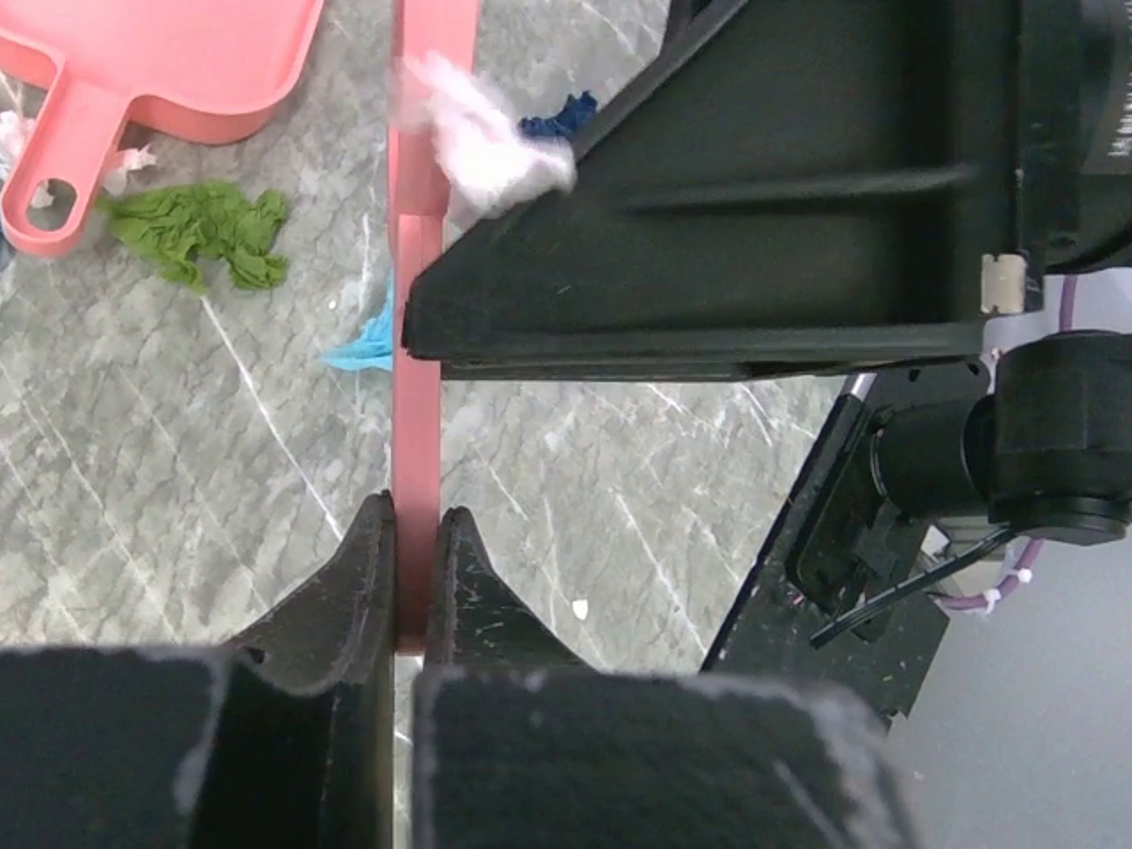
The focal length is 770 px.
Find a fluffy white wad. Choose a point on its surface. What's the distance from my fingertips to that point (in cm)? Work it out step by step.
Where the fingertips would meet: pixel (428, 519), depth ≈ 14.9 cm
Fluffy white wad: pixel (481, 142), depth ≈ 10.0 cm
Ahead = object depth − fingertip depth = 10.0 − 14.9 = -4.9 cm
Right of the fingertips ≈ 0.9 cm
Down from the fingertips ≈ -5.5 cm
Distance = √(ahead² + right² + down²) = √((-4.9)² + 0.9² + (-5.5)²) = 7.4 cm
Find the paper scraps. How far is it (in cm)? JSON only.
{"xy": [198, 234], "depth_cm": 31.1}
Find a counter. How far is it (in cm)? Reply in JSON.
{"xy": [154, 460], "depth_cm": 30.5}
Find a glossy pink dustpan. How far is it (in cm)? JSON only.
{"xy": [172, 53], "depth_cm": 33.1}
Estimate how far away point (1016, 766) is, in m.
0.444
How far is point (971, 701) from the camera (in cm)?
43.8
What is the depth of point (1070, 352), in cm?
32.4
